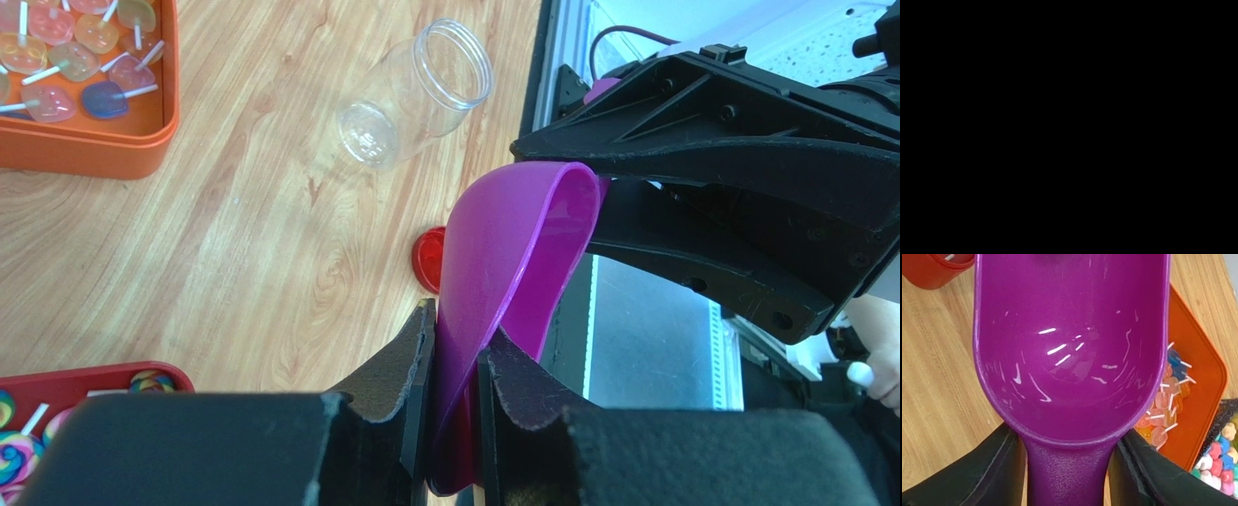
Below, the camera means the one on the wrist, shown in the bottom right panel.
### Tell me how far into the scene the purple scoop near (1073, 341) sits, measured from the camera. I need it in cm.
12.9cm

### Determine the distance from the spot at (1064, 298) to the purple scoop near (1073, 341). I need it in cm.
1.4cm

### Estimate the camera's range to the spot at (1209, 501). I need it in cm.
7.5cm

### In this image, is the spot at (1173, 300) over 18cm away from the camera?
yes

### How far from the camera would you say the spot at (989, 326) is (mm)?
126mm

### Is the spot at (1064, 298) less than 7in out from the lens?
yes

